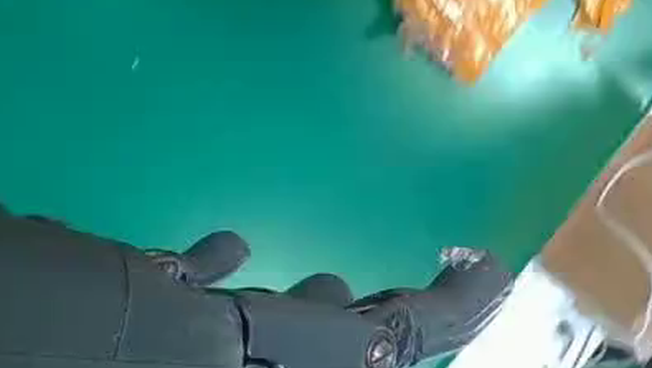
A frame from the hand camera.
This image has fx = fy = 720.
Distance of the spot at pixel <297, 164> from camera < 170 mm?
no
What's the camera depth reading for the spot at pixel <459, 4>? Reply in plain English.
The depth of the spot at pixel <459, 4> is 409 mm.
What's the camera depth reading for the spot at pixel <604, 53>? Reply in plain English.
The distance from the camera to the spot at pixel <604, 53> is 614 mm.
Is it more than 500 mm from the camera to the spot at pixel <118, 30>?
no
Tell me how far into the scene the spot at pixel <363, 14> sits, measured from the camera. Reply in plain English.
The distance from the camera to the spot at pixel <363, 14> comes out to 384 mm.
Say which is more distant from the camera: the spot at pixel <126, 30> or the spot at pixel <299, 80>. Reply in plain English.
Of the spot at pixel <126, 30> and the spot at pixel <299, 80>, the more distant from the viewpoint is the spot at pixel <299, 80>.
